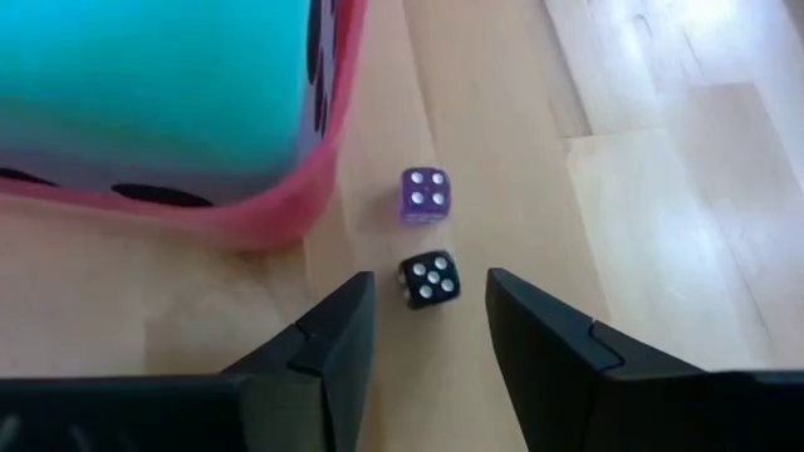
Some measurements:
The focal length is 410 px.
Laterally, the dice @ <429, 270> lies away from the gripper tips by 3 mm left.
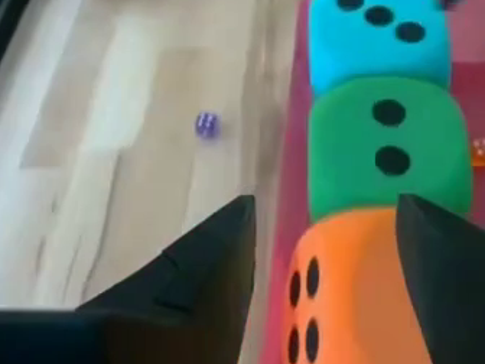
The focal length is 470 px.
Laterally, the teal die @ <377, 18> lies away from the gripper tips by 42 mm right.
